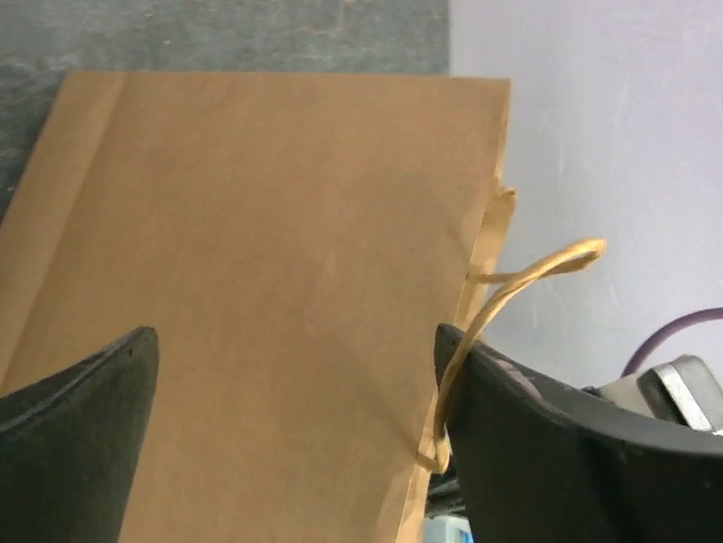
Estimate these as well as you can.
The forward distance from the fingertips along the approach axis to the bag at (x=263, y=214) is 9 centimetres.
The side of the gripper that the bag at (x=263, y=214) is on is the left.
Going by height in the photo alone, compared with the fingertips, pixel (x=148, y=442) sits lower.
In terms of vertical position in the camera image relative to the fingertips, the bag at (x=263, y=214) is further up.
